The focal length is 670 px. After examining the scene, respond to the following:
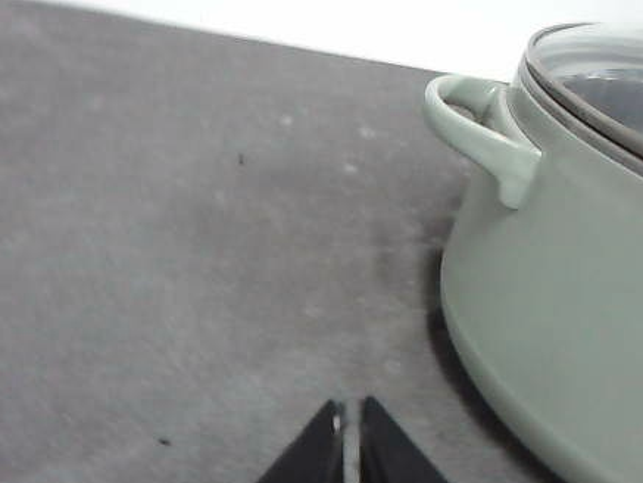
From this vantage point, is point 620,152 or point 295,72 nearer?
point 620,152

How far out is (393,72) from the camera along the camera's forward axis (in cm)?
70.6

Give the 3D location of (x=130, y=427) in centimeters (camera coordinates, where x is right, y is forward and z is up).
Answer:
(-7.3, 26.1, -7.2)

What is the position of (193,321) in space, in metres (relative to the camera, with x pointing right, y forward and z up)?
(-0.060, 0.319, -0.038)

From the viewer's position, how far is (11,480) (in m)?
0.234

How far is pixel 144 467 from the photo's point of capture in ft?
0.809

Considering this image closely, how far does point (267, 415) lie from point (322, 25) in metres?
0.529

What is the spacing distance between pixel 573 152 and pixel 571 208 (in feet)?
0.062

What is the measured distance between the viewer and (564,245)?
0.228m

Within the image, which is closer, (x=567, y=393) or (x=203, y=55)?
(x=567, y=393)

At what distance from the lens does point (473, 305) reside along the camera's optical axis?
277 mm

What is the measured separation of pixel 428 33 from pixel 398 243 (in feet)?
1.272

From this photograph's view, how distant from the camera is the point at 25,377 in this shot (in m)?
0.274

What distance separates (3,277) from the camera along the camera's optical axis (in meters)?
0.323

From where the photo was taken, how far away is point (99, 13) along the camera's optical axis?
69.2 centimetres

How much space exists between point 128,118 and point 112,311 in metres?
0.220

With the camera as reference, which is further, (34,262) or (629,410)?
(34,262)

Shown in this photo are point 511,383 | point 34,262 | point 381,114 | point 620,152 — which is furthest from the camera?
point 381,114

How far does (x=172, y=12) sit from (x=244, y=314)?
47.4 cm

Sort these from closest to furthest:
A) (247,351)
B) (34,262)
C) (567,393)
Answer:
1. (567,393)
2. (247,351)
3. (34,262)

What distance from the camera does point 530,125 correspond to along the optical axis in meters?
0.245

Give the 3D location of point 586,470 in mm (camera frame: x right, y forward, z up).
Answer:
(96, 236, -83)

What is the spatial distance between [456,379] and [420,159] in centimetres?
24.8
